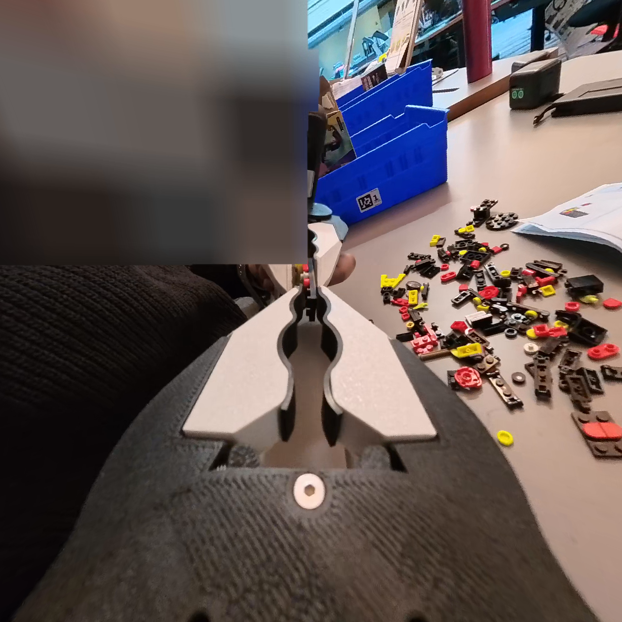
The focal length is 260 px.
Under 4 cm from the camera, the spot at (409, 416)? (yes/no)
No.
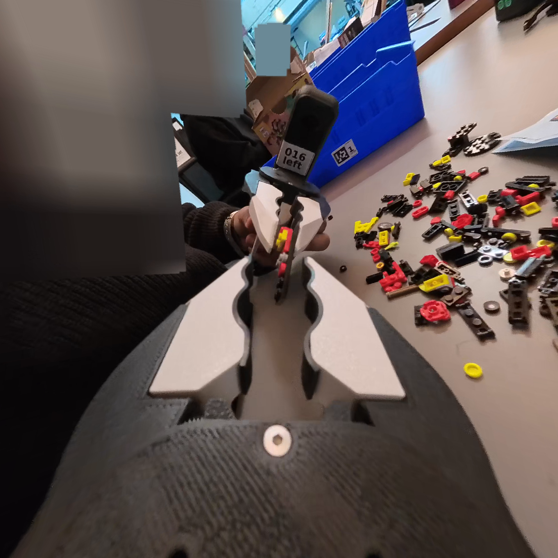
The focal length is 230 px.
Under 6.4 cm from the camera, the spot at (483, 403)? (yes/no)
No.
